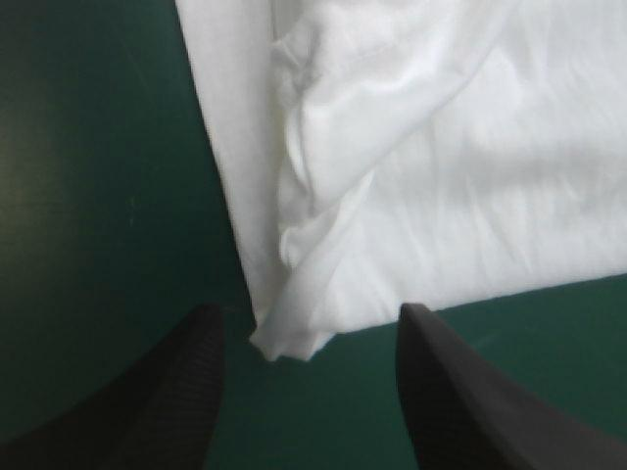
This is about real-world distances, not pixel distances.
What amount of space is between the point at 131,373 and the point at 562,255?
0.542ft

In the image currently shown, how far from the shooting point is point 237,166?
162 mm

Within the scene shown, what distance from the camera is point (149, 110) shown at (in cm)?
15.6

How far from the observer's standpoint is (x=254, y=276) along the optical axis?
170 millimetres

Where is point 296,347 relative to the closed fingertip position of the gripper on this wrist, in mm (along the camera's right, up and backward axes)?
(-6, -18, -54)

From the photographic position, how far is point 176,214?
16.4 cm

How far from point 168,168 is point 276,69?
0.049 meters

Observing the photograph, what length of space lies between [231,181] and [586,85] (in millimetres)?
132

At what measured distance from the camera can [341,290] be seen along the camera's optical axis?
17.2cm

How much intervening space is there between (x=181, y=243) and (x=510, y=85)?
128 mm

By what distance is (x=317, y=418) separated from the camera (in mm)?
187

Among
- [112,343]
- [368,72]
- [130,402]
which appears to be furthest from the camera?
[112,343]

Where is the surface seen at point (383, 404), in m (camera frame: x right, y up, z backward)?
(0.029, -0.076, -0.191)

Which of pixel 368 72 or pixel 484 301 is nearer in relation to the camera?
pixel 368 72

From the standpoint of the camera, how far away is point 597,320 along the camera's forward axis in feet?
0.652

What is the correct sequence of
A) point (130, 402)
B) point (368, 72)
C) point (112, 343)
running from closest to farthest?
point (130, 402) → point (368, 72) → point (112, 343)

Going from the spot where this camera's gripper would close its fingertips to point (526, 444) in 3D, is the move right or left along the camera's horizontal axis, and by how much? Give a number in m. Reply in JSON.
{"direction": "right", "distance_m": 0.027}

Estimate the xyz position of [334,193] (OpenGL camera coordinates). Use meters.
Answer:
(0.007, 0.005, -0.139)

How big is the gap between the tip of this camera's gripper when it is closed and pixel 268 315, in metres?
0.053

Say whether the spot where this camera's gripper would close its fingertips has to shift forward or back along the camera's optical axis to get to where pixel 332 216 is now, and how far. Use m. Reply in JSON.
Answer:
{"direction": "forward", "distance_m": 0.038}

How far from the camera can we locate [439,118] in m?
0.170

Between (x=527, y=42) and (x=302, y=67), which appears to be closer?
(x=302, y=67)

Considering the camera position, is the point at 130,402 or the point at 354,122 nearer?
the point at 130,402

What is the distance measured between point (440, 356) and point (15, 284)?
13.7 cm

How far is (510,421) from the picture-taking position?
0.070m

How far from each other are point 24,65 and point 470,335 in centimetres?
18.1

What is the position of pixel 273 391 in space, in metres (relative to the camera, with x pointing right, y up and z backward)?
(-0.013, -0.067, -0.181)
